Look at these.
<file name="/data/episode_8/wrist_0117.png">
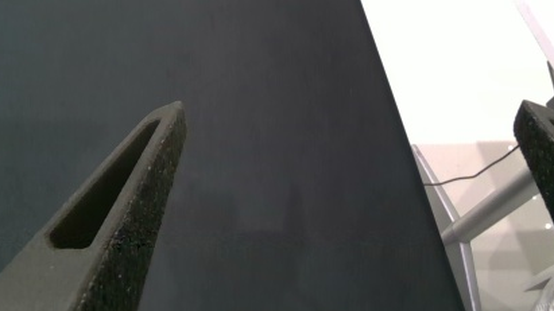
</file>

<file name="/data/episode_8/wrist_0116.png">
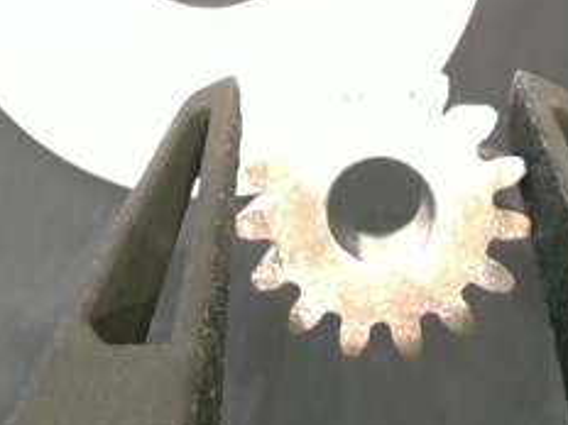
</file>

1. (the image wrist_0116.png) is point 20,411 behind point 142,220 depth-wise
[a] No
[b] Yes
a
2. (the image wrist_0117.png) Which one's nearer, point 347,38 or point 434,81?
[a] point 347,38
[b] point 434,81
a
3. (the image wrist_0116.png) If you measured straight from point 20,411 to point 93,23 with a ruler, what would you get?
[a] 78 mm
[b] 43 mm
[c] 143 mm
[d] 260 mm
c
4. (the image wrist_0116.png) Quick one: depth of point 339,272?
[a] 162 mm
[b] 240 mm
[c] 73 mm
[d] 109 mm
d
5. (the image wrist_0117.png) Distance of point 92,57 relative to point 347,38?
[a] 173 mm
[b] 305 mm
b
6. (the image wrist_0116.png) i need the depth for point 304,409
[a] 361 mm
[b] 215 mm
b
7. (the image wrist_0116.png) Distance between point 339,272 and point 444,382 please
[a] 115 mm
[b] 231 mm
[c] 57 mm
a
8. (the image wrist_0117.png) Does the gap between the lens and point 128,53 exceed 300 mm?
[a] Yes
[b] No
a
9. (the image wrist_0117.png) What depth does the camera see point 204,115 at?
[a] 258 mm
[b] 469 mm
b
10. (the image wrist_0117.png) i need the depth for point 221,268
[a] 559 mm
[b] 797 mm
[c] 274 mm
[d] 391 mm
d
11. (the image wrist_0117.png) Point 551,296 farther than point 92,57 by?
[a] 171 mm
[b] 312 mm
b
